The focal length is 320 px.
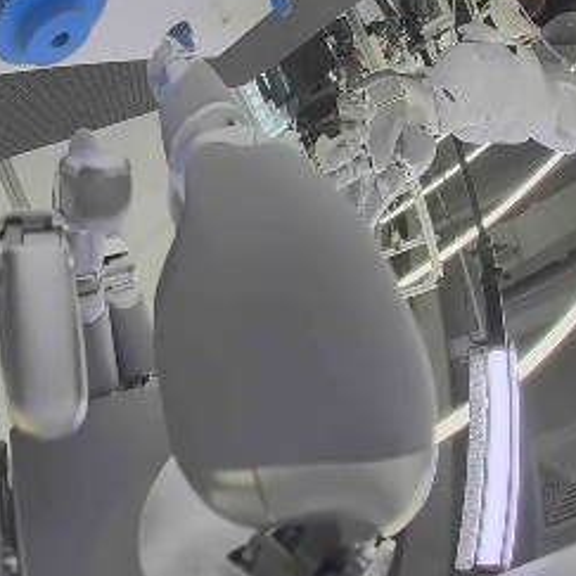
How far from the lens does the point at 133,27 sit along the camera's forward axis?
0.175 m

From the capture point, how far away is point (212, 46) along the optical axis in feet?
1.049

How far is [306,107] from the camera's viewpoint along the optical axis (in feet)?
5.642

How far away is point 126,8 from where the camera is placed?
0.149 m

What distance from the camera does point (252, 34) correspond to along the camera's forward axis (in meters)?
0.380

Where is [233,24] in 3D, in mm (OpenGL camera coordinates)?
(-47, 230, -299)

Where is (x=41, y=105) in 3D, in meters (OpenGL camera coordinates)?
(-0.191, 0.113, -0.180)

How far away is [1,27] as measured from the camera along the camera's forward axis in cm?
7.1

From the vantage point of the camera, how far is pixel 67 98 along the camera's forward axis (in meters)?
0.202

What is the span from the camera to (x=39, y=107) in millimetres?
180

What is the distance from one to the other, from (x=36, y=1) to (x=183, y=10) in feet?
0.500

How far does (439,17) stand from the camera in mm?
2252

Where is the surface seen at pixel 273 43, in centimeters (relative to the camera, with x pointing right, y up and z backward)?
(-0.6, 33.5, -49.5)
